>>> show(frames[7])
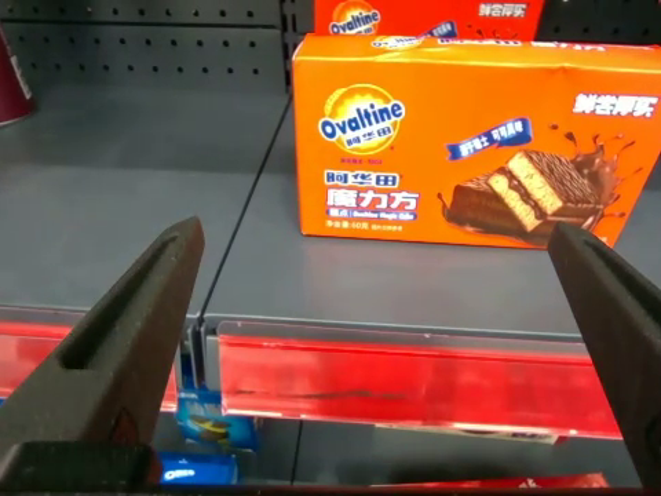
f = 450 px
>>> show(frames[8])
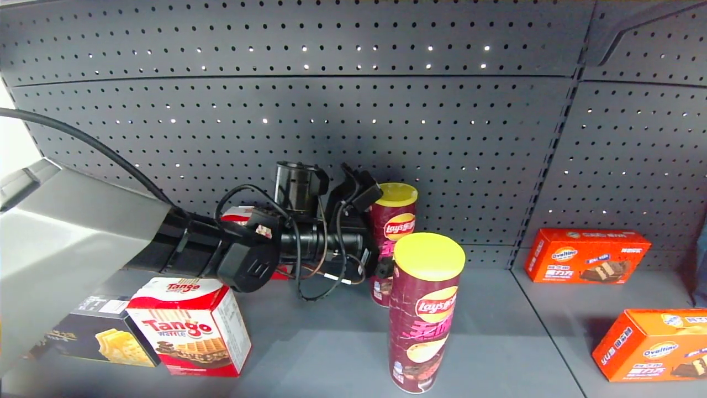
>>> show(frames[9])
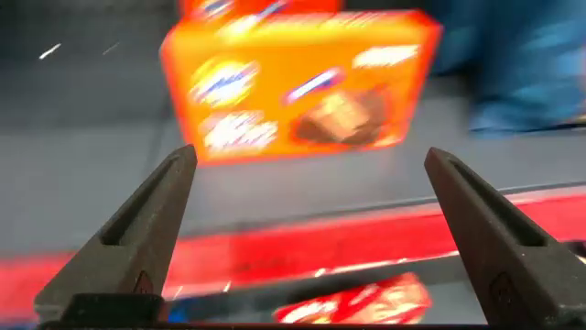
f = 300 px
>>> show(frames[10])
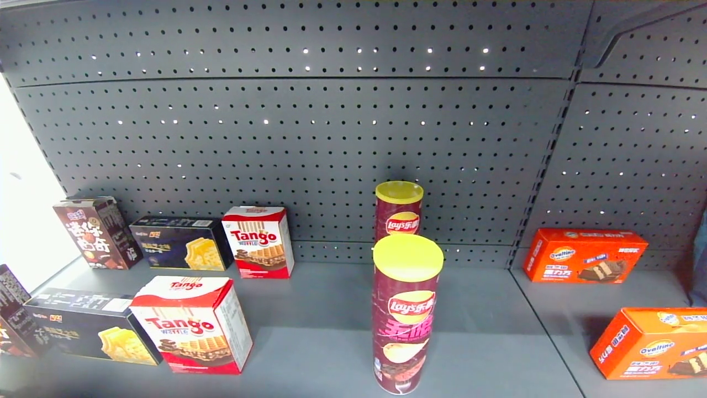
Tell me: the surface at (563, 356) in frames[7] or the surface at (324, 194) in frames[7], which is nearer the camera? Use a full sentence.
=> The nearer to the camera, of the surface at (563, 356) in frames[7] and the surface at (324, 194) in frames[7], is the surface at (563, 356) in frames[7].
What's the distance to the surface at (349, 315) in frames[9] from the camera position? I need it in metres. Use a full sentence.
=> The picture puts the surface at (349, 315) in frames[9] at a depth of 0.499 m.
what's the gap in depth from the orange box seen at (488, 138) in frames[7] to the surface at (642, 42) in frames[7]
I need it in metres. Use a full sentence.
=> The depth of the surface at (642, 42) in frames[7] exceeds that of the orange box seen at (488, 138) in frames[7] by 0.185 m.
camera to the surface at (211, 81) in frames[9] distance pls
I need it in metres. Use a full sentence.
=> The depth at the surface at (211, 81) in frames[9] is 0.224 m.
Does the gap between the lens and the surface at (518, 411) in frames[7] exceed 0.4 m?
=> no
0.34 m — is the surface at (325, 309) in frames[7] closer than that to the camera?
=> yes
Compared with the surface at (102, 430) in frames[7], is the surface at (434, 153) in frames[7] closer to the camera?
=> no
